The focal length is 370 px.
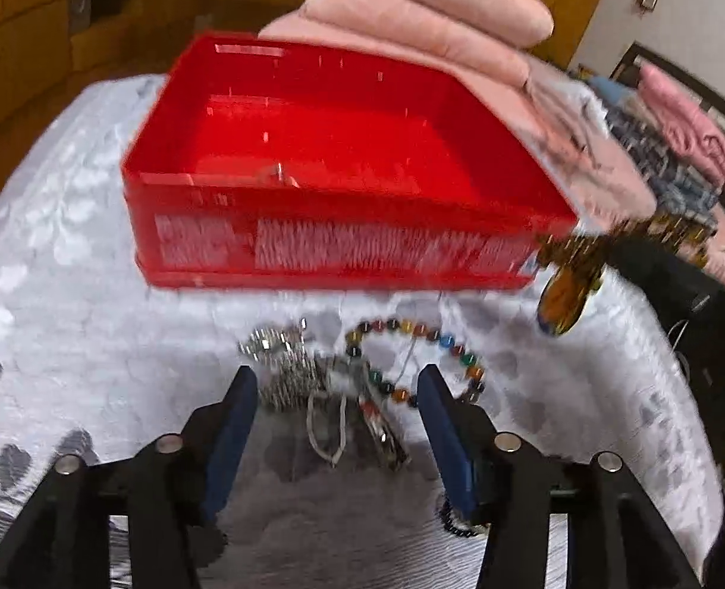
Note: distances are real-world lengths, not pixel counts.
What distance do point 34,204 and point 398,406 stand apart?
0.257 meters

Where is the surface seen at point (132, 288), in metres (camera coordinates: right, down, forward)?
(-0.115, -0.002, 0.158)

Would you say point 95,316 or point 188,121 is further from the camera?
point 188,121

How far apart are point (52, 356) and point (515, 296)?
27.3 cm

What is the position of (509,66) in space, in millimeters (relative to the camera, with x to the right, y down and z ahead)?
(404, -597, 779)

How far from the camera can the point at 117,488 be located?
0.196 feet

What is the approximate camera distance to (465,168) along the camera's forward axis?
0.314 m

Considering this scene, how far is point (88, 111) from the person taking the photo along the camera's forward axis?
0.771 feet

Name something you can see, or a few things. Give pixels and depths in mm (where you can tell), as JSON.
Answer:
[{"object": "small clip", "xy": [385, 435], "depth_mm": 154}, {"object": "grey leaf-patterned cloth", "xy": [58, 348], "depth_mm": 126}, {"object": "multicoloured bead bracelet", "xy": [420, 334]}, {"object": "red tin box", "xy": [195, 229], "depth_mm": 138}]

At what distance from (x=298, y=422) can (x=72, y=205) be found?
192mm

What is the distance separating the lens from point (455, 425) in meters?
0.086

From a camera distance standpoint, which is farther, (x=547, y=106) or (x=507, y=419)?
(x=547, y=106)

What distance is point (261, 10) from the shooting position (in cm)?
236.1

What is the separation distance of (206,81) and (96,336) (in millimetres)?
248

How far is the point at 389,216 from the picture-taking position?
0.155 meters

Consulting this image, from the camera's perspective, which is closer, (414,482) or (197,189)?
(197,189)

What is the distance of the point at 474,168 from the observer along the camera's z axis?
0.300 m

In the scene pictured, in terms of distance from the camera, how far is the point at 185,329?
0.156m
